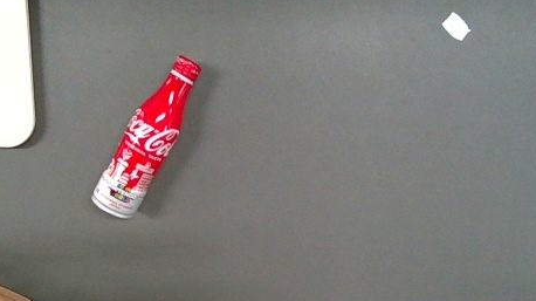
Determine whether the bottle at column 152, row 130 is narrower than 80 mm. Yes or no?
Yes.
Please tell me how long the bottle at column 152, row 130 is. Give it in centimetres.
I make the bottle at column 152, row 130 about 18.4 cm.
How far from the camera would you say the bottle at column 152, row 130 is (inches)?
18.6 in from the camera.
